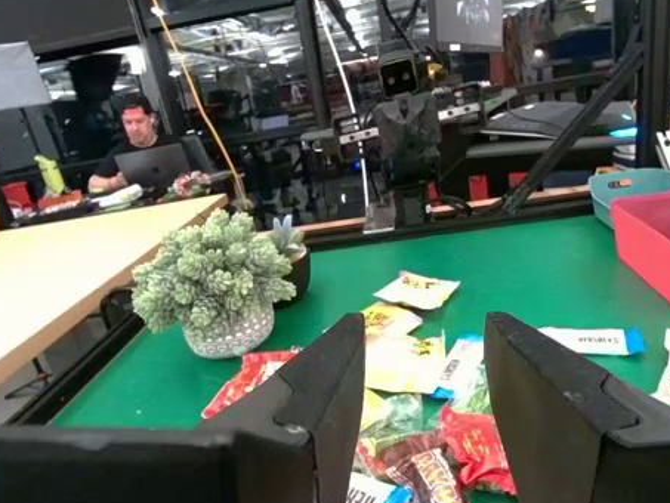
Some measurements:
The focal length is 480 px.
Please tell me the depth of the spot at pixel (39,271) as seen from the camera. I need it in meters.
Roughly 0.859 meters from the viewpoint.

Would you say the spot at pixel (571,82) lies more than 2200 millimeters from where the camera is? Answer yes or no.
yes

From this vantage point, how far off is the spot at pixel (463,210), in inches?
The camera is 31.9 inches from the spot at pixel (463,210).

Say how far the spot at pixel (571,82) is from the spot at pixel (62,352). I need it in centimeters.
It's about 342.3 centimeters.

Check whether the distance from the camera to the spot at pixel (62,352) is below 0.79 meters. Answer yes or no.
yes

